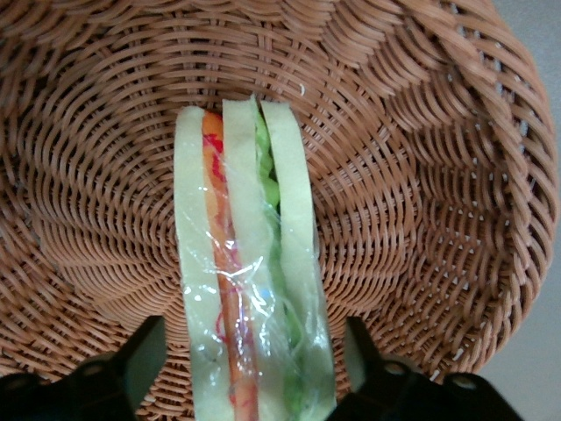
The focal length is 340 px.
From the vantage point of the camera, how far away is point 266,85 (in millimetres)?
146

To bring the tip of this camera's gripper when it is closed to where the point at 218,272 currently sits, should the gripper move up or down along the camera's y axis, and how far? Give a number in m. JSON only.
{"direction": "up", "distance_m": 0.033}

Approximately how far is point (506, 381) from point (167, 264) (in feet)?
0.913

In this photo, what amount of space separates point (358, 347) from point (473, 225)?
0.076 meters

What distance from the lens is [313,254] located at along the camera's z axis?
12.4 centimetres

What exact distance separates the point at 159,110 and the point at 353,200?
0.332 feet

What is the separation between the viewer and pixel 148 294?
0.704 feet

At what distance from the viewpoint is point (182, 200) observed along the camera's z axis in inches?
4.81

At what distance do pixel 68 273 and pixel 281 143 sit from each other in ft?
0.548

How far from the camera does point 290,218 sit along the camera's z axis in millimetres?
123

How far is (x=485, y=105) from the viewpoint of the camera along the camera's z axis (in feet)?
0.355

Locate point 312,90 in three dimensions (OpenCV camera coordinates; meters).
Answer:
(0.013, -0.054, 0.147)

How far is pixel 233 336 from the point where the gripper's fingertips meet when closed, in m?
0.053

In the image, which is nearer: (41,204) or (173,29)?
(173,29)

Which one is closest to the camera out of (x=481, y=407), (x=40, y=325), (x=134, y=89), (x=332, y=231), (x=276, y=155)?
(x=481, y=407)

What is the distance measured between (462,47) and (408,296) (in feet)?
0.452

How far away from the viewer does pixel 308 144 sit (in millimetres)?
157

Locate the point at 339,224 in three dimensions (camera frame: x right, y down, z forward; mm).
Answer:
(30, 5, 180)

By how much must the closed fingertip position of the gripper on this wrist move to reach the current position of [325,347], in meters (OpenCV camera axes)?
(0.027, -0.006, -0.045)

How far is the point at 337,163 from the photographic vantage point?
161 mm

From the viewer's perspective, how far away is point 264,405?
111mm

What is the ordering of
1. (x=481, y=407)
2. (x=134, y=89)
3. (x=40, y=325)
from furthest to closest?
1. (x=40, y=325)
2. (x=134, y=89)
3. (x=481, y=407)

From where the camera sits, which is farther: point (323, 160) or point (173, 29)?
point (323, 160)

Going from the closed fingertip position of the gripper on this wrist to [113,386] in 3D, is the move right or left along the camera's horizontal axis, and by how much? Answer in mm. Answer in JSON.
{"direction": "left", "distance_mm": 37}

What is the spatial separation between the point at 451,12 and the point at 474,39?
10 millimetres

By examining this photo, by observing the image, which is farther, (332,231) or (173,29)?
(332,231)

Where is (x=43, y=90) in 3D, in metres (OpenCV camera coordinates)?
(-0.107, -0.056, 0.151)
